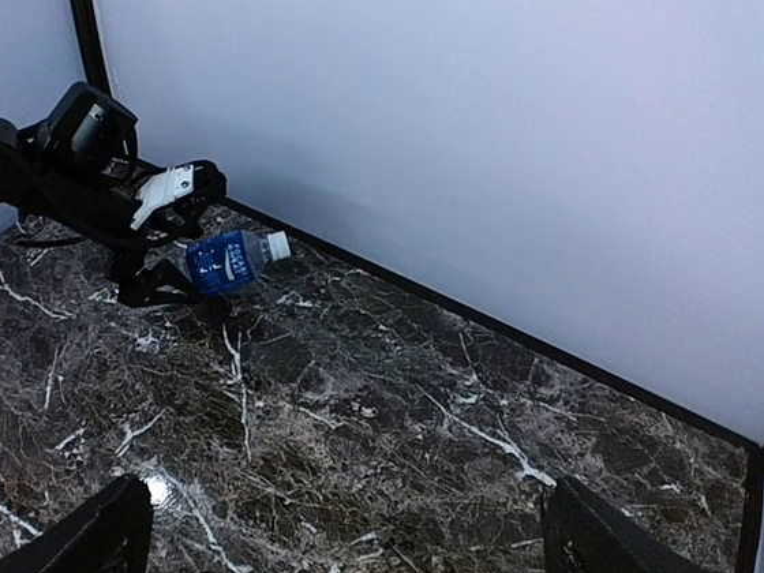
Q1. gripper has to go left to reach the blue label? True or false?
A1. true

